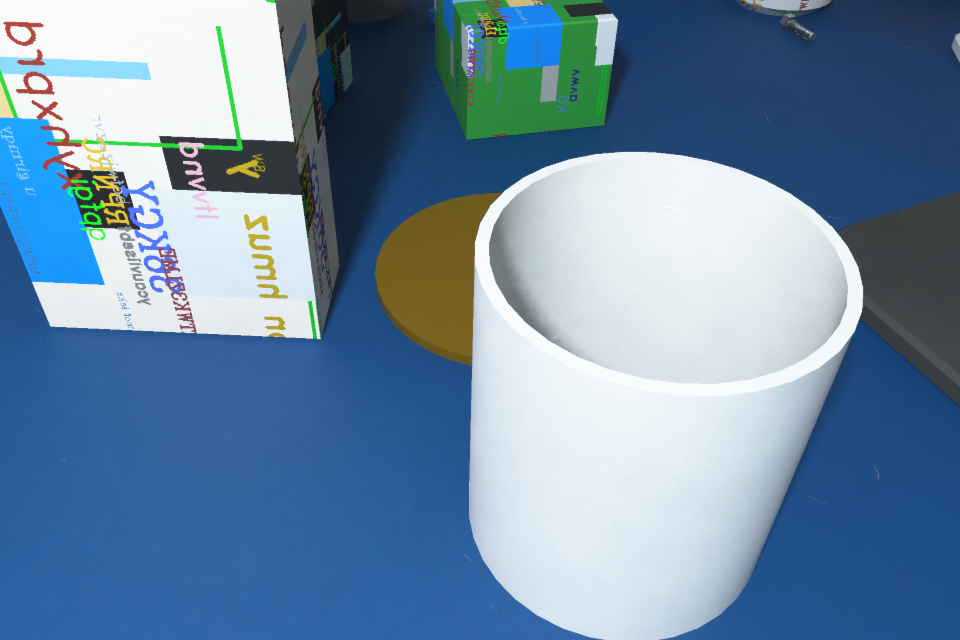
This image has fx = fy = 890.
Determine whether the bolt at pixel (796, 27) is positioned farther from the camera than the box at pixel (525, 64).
yes

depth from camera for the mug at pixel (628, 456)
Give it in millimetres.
176 millimetres

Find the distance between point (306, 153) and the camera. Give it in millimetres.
266 millimetres

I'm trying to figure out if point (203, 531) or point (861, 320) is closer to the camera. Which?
point (203, 531)

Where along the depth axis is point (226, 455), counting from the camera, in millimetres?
265 millimetres

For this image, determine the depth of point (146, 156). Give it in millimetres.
254 millimetres

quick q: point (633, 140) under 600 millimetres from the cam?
yes

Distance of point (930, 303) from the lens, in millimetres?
308 millimetres

